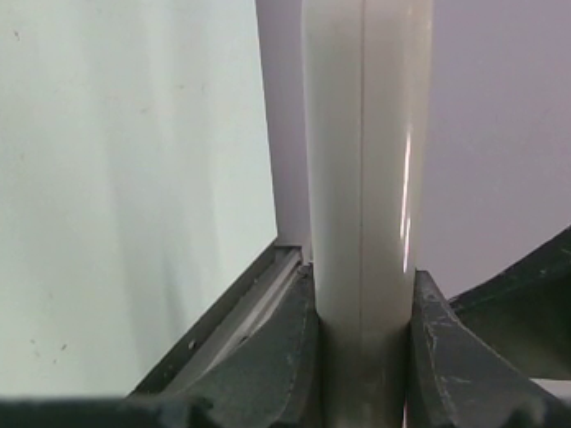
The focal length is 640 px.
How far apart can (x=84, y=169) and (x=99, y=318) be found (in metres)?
0.086

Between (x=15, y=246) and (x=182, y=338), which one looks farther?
(x=182, y=338)

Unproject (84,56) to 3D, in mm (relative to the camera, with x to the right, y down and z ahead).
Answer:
(-109, -87, 368)

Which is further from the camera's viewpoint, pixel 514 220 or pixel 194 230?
pixel 514 220

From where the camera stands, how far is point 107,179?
39.1cm

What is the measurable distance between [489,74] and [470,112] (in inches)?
1.80

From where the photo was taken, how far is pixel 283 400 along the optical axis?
3.32 inches

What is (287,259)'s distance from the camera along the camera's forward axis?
74.1 centimetres

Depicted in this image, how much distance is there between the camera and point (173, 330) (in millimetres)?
474

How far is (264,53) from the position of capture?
73.0cm

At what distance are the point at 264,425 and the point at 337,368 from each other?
48 mm

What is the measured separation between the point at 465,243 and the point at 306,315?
2.053 feet

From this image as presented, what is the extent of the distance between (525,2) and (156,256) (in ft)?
1.508

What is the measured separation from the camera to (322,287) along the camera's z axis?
4.43 inches

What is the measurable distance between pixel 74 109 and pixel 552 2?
498mm

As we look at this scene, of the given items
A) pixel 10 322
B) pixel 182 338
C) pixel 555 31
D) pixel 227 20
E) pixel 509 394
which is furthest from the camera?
pixel 555 31

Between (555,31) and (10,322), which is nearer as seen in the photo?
(10,322)

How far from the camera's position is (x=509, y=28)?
648mm

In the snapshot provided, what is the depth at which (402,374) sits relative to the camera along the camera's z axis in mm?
120

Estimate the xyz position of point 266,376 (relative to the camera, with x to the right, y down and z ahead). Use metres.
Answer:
(-0.002, 0.023, 0.093)

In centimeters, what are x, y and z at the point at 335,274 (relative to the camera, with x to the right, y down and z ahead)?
(0.9, 1.0, 10.8)

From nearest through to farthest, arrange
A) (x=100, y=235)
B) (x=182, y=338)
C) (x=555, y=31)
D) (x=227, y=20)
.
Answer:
(x=100, y=235) → (x=182, y=338) → (x=227, y=20) → (x=555, y=31)

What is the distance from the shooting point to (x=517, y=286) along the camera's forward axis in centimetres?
18.3
